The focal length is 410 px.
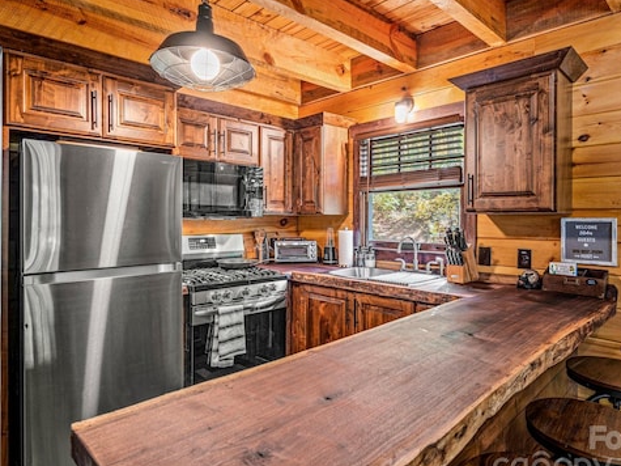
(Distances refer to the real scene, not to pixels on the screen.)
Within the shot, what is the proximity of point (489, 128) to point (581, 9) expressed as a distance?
0.85 metres

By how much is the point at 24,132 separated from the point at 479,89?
2.54 meters

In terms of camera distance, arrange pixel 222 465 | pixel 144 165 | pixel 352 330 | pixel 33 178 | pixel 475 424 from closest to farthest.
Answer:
pixel 222 465 → pixel 475 424 → pixel 33 178 → pixel 144 165 → pixel 352 330

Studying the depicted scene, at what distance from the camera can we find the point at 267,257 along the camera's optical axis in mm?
3838

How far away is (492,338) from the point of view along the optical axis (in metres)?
1.39

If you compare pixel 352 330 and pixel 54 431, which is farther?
pixel 352 330

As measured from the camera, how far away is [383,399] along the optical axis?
95cm

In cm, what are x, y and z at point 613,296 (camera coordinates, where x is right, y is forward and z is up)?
(155, 211, -32)

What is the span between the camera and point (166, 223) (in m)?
2.47

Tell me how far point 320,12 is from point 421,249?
184cm

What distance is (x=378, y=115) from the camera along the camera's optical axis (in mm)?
3492

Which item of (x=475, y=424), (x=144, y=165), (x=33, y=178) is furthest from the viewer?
(x=144, y=165)

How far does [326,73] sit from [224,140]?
1.03 m

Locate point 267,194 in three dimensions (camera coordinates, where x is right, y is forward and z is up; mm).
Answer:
(-382, 3588, 343)

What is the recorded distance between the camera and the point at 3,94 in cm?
201

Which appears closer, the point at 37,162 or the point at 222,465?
the point at 222,465

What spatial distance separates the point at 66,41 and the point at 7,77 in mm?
422

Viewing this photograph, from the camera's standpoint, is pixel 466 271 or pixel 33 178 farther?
pixel 466 271

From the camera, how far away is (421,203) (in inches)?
129

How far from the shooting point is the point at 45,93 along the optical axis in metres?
2.12

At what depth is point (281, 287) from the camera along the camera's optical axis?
3170 millimetres

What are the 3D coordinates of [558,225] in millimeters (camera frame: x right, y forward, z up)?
(1457, 2411, 44)

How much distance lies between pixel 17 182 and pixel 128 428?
5.79 feet
